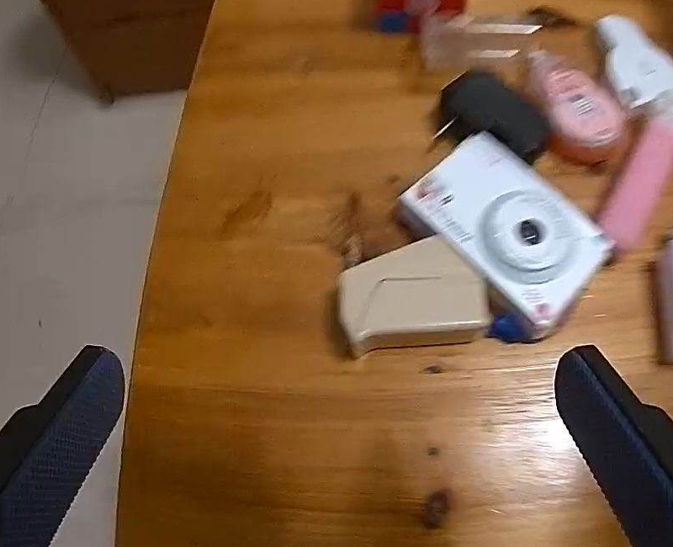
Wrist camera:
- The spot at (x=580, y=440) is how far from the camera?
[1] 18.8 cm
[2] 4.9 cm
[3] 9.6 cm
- 3
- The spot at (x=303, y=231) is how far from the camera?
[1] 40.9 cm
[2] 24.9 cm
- 2
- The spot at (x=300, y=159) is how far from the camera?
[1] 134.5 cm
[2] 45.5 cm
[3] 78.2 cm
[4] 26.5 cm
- 4
